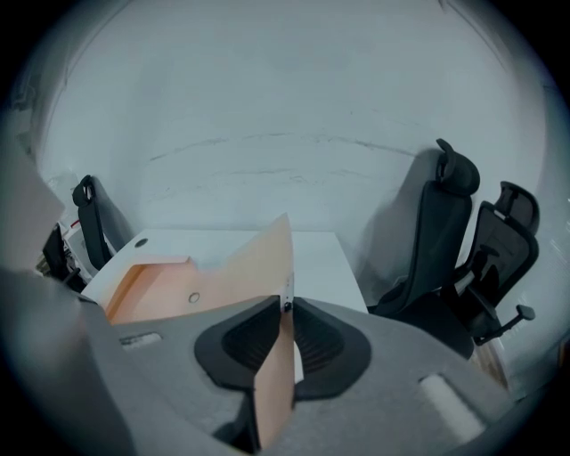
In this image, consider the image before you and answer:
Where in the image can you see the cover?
(259,266)

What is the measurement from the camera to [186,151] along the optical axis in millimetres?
352

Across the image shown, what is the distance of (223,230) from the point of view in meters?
0.50

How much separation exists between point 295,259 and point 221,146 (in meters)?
0.41

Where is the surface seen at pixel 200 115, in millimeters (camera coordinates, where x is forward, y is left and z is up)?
(296, 258, 339)

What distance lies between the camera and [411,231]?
19.40 inches

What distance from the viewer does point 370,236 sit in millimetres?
512

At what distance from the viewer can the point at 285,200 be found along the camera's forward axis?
0.44m

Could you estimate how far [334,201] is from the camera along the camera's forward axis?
1.443 ft

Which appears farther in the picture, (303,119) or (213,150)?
(213,150)

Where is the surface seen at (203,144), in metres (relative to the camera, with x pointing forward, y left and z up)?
(0.345, 0.259, 0.259)

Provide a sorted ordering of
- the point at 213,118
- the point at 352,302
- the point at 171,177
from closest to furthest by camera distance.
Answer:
1. the point at 352,302
2. the point at 213,118
3. the point at 171,177

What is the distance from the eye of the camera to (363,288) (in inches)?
27.90

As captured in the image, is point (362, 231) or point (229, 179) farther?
point (362, 231)

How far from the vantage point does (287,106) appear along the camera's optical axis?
0.969ft

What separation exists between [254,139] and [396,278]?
40.51 inches

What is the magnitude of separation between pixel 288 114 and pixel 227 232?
437 mm

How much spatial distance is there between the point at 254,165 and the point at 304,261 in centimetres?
32.2
